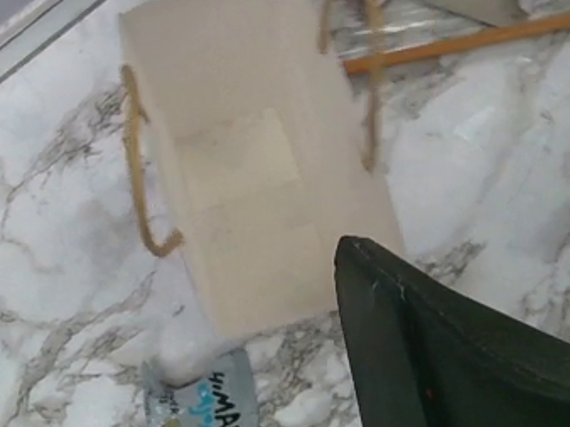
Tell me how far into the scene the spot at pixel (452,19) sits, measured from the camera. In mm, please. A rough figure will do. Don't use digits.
Five hundred two millimetres

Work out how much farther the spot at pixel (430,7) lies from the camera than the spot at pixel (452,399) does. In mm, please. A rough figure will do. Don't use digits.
Four hundred eleven millimetres

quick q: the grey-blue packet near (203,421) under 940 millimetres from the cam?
Yes

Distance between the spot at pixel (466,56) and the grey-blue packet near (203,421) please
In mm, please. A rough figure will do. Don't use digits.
Three hundred eighteen millimetres

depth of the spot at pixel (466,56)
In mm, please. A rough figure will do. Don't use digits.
Five hundred millimetres

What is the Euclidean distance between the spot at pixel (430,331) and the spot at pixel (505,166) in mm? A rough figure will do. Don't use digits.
Four hundred fourteen millimetres

